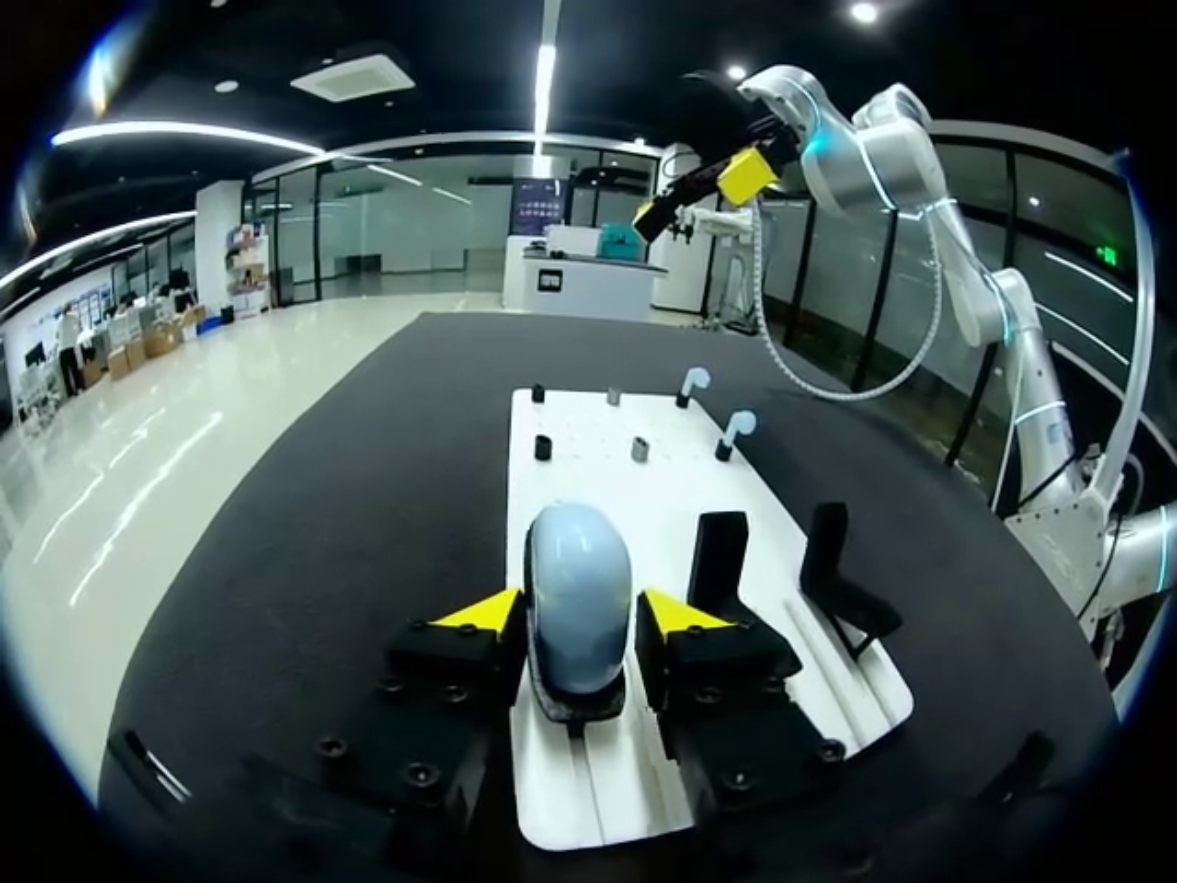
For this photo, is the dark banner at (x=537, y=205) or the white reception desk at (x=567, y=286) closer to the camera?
white reception desk

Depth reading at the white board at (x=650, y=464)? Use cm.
24.0

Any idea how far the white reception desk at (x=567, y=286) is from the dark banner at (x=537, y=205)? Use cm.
197.3

